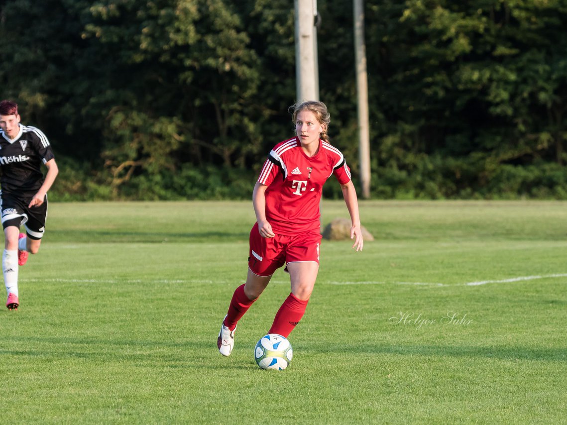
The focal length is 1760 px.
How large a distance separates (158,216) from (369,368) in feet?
149

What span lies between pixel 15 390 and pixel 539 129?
70315 mm

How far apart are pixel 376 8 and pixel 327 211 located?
20.3 metres

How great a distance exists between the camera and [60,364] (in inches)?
494

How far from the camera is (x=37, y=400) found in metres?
10.3

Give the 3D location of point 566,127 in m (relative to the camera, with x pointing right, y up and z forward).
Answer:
(12.71, 3.81, 79.41)

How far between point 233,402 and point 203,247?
26.3m

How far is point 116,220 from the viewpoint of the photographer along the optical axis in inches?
2144

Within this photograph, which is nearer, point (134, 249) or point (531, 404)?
point (531, 404)

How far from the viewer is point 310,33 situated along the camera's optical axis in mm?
41662

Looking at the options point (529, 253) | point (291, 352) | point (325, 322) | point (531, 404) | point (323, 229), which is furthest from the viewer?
point (323, 229)

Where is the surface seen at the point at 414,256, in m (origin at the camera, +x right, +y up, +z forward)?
(2.29, -0.76, 30.88)

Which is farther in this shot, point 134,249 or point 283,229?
point 134,249

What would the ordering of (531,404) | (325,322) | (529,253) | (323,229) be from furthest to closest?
(323,229)
(529,253)
(325,322)
(531,404)

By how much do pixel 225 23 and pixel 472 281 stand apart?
5758 centimetres

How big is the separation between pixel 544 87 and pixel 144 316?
59504 mm

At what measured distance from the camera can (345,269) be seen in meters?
26.5

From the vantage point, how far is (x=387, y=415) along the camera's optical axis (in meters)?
9.68

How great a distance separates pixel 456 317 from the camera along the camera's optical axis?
1720cm

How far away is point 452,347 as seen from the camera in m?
14.0

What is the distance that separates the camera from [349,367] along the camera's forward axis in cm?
1230

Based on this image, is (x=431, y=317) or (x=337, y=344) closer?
(x=337, y=344)

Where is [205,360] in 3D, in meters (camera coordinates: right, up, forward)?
(-0.57, -1.09, 12.96)
